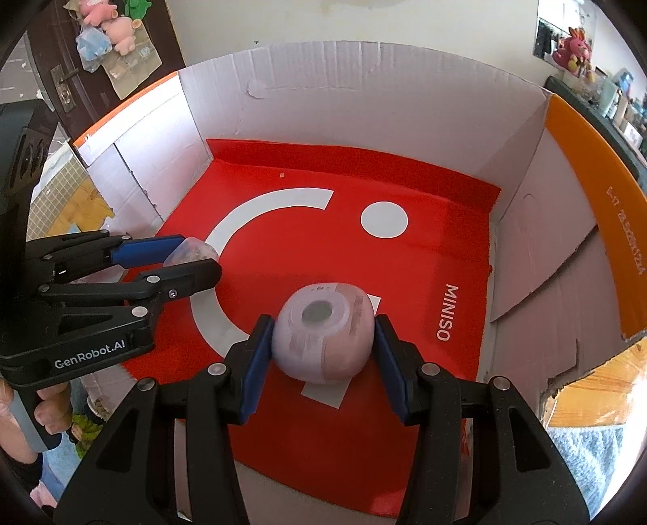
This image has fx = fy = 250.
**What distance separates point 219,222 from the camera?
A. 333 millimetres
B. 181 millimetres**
B. 181 millimetres

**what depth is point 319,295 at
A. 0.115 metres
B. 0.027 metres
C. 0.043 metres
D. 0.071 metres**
A. 0.115 metres

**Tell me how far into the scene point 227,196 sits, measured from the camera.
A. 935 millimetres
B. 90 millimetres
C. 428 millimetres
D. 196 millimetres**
D. 196 millimetres

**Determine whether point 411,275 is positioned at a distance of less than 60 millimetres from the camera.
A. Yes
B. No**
B. No

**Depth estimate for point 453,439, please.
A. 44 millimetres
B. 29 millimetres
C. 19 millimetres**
A. 44 millimetres

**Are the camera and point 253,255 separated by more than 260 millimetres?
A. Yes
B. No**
B. No

